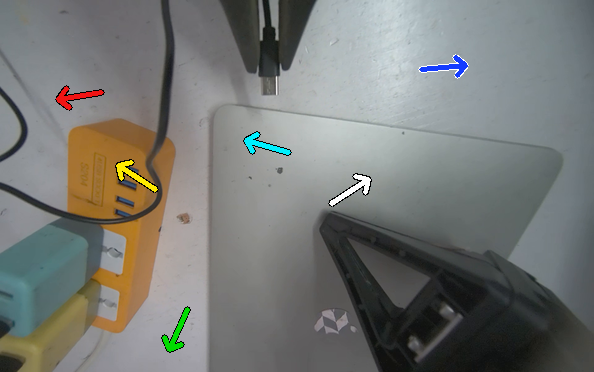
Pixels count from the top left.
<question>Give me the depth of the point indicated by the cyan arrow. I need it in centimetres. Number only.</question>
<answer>13.9</answer>
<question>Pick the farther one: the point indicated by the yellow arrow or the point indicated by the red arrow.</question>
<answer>point indicated by the red arrow</answer>
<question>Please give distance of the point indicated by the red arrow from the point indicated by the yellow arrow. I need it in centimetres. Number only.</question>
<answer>7.7</answer>
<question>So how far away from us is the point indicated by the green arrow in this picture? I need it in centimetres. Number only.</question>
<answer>23.8</answer>
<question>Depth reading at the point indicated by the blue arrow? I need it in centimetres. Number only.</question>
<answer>12.4</answer>
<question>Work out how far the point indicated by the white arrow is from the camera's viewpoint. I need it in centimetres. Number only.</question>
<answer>14.4</answer>
